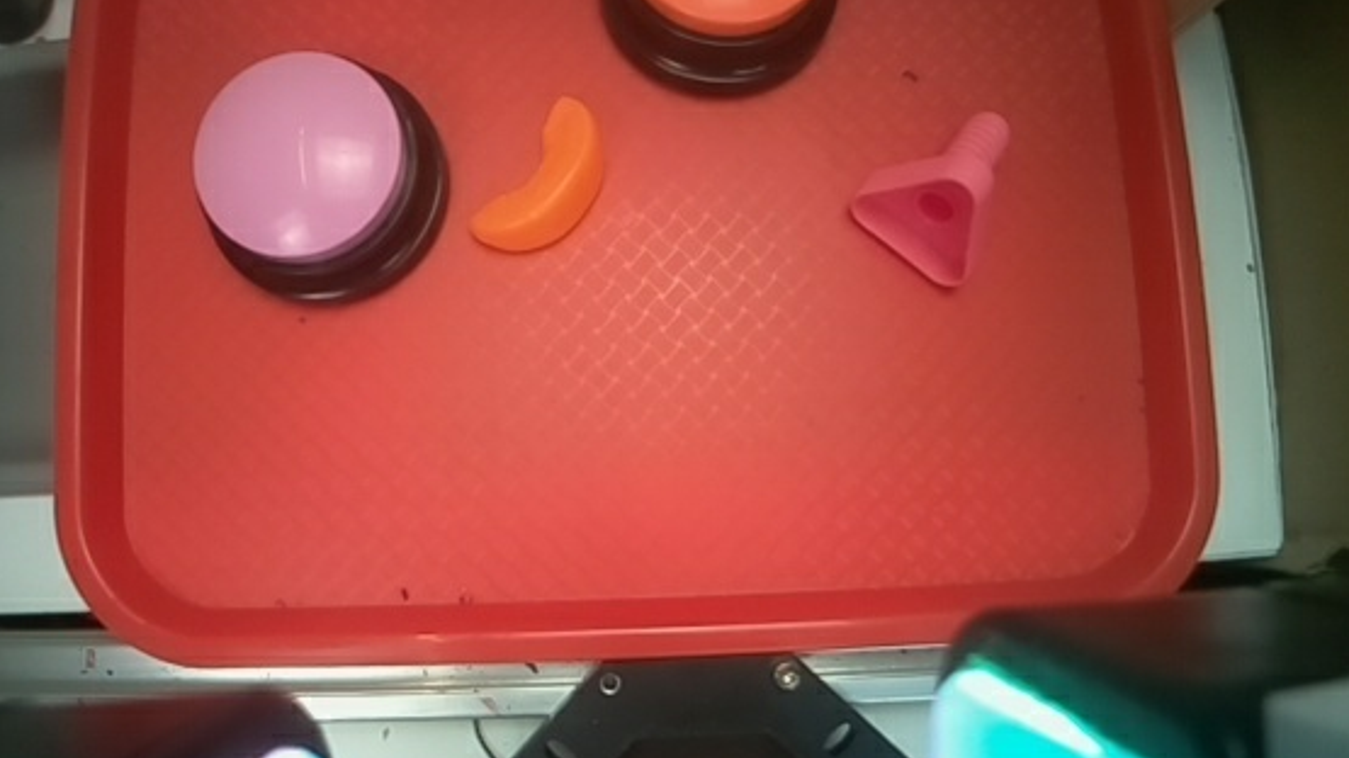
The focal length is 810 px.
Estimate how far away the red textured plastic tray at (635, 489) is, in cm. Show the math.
True size ≈ 40.9 cm
Opposite edges: (61, 262), (1197, 262)
Apparent size = 1197 - 61 = 1136 px
Depth = focal length * true size / apparent size = 810 * 40.9 / 1136 = 29.2 cm
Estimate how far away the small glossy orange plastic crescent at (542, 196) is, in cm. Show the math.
True size ≈ 5.7 cm
Opposite edges: (503, 251), (597, 121)
Apparent size = sqrt((597 - 503)^2 + (251 - 121)^2) = 160 px
Depth = focal length * true size / apparent size = 810 * 5.7 / 160 = 28.9 cm
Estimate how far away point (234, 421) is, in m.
0.282
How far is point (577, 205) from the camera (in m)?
0.284
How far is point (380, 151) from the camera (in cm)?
25.7
